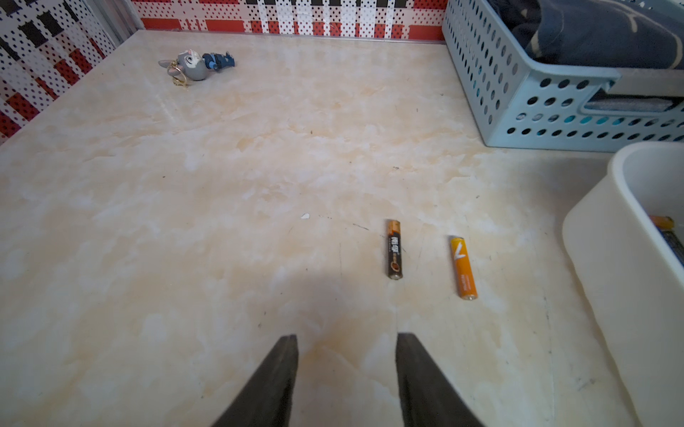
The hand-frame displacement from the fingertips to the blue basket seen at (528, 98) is 15.6 centimeters to the right, 7.6 centimeters up and 16.1 centimeters forward.
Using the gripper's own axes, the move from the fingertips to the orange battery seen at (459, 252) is 8.6 centimeters to the right, 2.0 centimeters down and 8.6 centimeters forward.
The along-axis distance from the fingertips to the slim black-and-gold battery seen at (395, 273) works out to 7.2 centimeters.
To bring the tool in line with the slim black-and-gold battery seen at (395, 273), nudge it right.
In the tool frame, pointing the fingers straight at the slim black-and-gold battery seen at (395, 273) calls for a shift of 3.6 centimeters to the right and 2.7 centimeters down.
